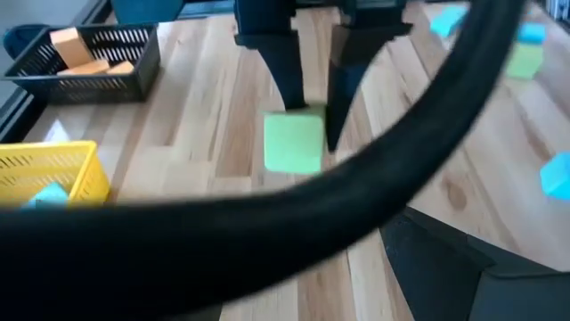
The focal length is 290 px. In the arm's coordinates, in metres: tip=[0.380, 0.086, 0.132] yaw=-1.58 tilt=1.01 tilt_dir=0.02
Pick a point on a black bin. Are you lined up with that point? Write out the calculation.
Black bin: at (118, 44)
Where the gripper would land if lowered vertically: (310, 302)
Offset right in the image ~ -0.248 m
Offset up in the image ~ 0.317 m
Image right, in the arm's axes = (cos(yaw), sin(yaw)) = (cos(-1.58), sin(-1.58)) = (-0.009, -1.000)
Image up, in the arm's axes = (-sin(yaw), cos(yaw)) = (1.000, -0.009)
Move = offset right * image right + offset up * image up = -0.248 * (-0.009, -1.000) + 0.317 * (1.000, -0.009) = (0.319, 0.245) m
New position = tip + move = (0.380, 0.086) + (0.319, 0.245) = (0.699, 0.331) m
Length of the move = sqrt(0.319**2 + 0.245**2) = 0.402 m
Lined up (within 0.02 m)? 0.402 >= 0.02, so no
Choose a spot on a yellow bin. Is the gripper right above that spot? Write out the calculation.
Yellow bin: at (40, 164)
Where the gripper would land if lowered vertically: (310, 302)
Offset right in the image ~ -0.254 m
Offset up in the image ~ 0.116 m
Image right, in the arm's axes = (cos(yaw), sin(yaw)) = (cos(-1.58), sin(-1.58)) = (-0.009, -1.000)
Image up, in the arm's axes = (-sin(yaw), cos(yaw)) = (1.000, -0.009)
Move = offset right * image right + offset up * image up = -0.254 * (-0.009, -1.000) + 0.116 * (1.000, -0.009) = (0.118, 0.253) m
New position = tip + move = (0.380, 0.086) + (0.118, 0.253) = (0.498, 0.339) m
Length of the move = sqrt(0.118**2 + 0.253**2) = 0.279 m
Lined up (within 0.02 m)? 0.279 >= 0.02, so no
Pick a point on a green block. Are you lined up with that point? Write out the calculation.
Green block: at (294, 128)
Where the gripper would land if lowered vertically: (310, 302)
Offset right in the image ~ -0.006 m
Offset up in the image ~ 0.040 m
Image right, in the arm's axes = (cos(yaw), sin(yaw)) = (cos(-1.58), sin(-1.58)) = (-0.009, -1.000)
Image up, in the arm's axes = (-sin(yaw), cos(yaw)) = (1.000, -0.009)
Move = offset right * image right + offset up * image up = -0.006 * (-0.009, -1.000) + 0.040 * (1.000, -0.009) = (0.040, 0.006) m
New position = tip + move = (0.380, 0.086) + (0.040, 0.006) = (0.420, 0.092) m
Length of the move = sqrt(0.040**2 + 0.006**2) = 0.040 m
Lined up (within 0.02 m)? 0.040 >= 0.02, so no
